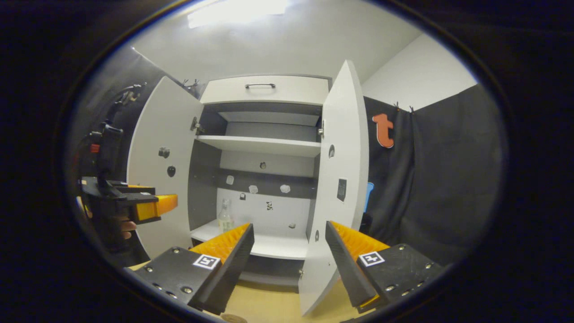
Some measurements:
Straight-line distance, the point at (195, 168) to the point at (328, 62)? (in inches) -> Best guess: 93.6 inches.
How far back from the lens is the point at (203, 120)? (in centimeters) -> I'd say 51.0 centimeters.
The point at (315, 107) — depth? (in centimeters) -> Its depth is about 50.7 centimeters.
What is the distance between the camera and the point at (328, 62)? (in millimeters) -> Around 1624 millimeters.
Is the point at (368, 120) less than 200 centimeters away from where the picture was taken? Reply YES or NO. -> YES
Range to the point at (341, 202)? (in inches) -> I'd estimate 9.0 inches.
